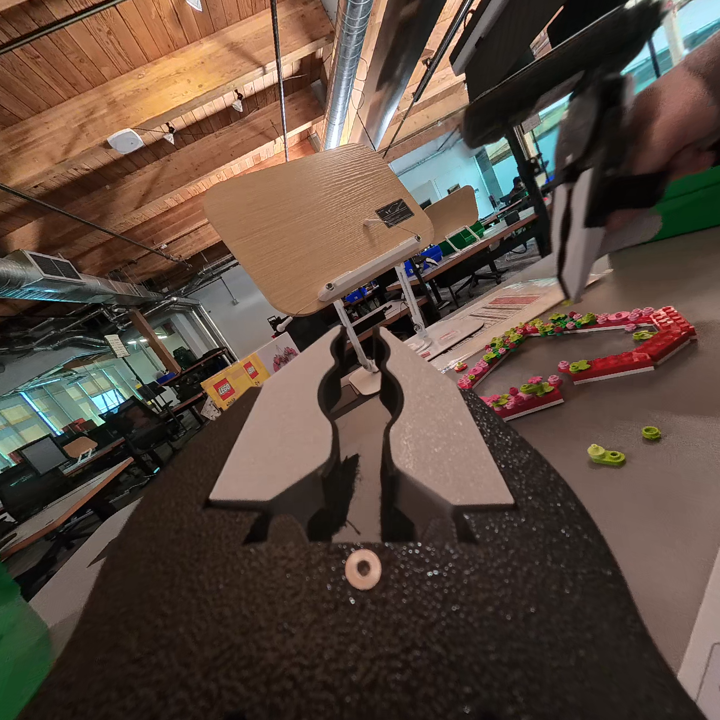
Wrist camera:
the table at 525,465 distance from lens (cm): 7.2
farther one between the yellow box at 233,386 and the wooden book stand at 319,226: wooden book stand
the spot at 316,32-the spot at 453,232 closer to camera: spot at 453,232
